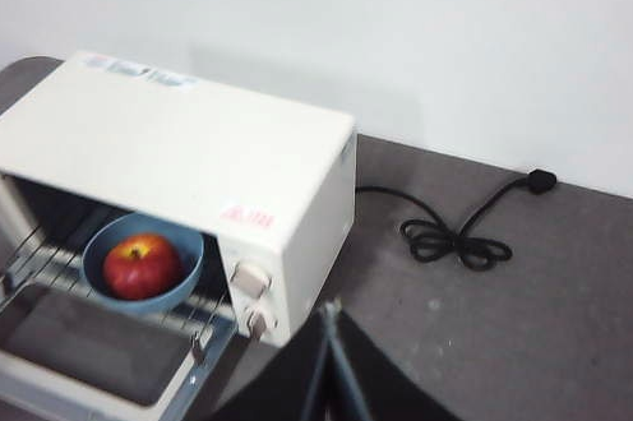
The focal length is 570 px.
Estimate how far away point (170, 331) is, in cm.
67.6
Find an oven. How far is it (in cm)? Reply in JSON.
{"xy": [188, 165], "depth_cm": 56.1}
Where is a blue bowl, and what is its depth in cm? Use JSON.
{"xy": [143, 304], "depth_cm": 54.1}
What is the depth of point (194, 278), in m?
0.564
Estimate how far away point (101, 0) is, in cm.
90.9
